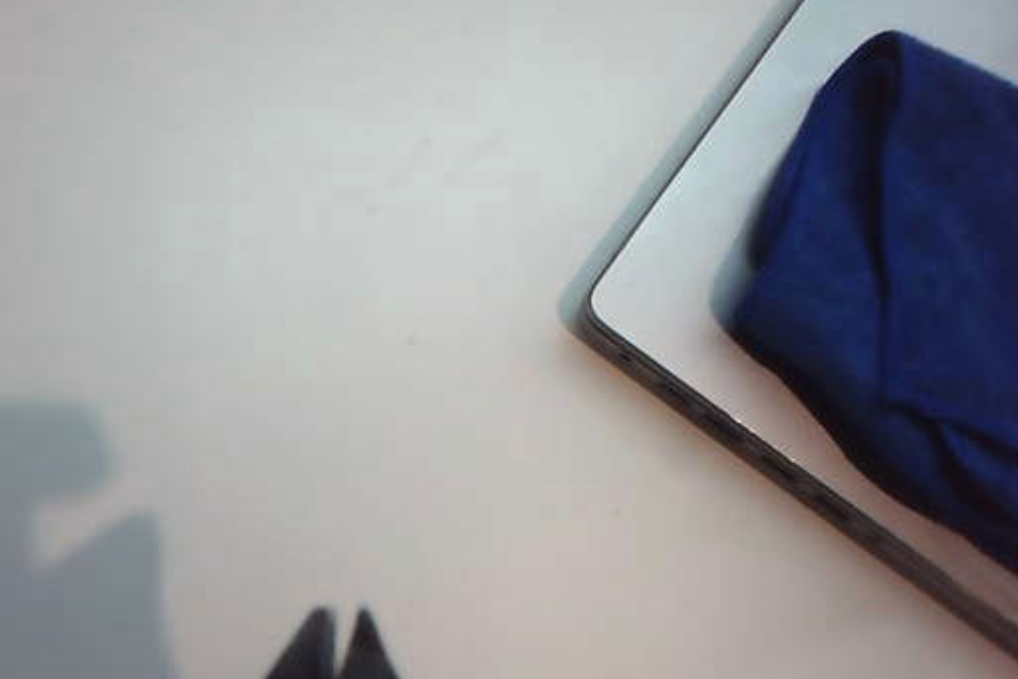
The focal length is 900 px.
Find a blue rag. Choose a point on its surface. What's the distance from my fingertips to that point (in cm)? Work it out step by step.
Where the fingertips would meet: at (341, 645), depth ≈ 9.5 cm
Blue rag: at (895, 302), depth ≈ 27.9 cm
Ahead = object depth − fingertip depth = 27.9 − 9.5 = 18.4 cm
Right of the fingertips ≈ 15.3 cm
Down from the fingertips ≈ -3.2 cm
Total distance = √(ahead² + right² + down²) = √(18.4² + 15.3² + (-3.2)²) = 24.1 cm
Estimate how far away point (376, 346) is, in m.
0.31
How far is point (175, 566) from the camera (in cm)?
28.1
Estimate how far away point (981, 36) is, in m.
0.35
